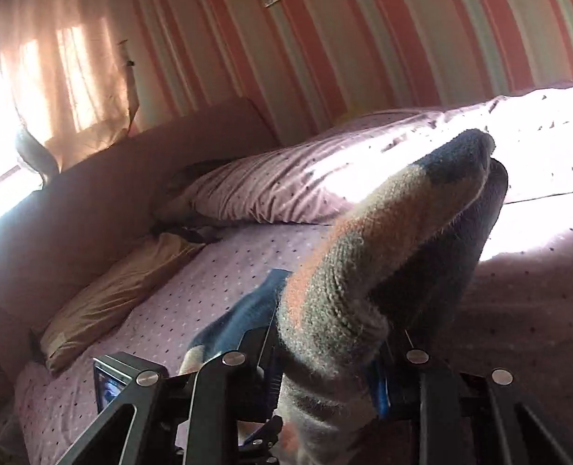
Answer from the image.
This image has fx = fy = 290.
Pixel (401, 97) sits 51 inches from the camera.
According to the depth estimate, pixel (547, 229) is 13 inches from the camera.
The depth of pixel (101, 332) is 26 inches.
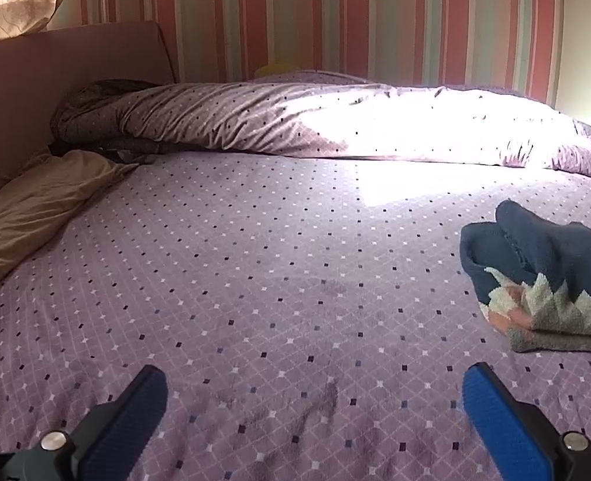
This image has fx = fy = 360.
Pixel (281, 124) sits 38 inches from the camera.
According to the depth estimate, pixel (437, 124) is 37 inches from the camera.
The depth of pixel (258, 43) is 68 inches.
